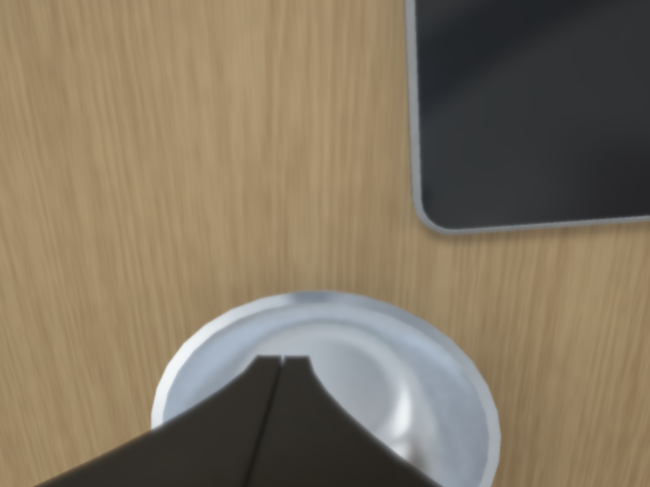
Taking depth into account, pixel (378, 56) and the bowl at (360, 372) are 3.7 inches apart.
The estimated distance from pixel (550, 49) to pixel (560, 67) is 0.2 inches.
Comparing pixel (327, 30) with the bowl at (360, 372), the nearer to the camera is pixel (327, 30).
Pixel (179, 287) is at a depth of 6.0 inches.
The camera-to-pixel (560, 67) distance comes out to 4.6 inches.
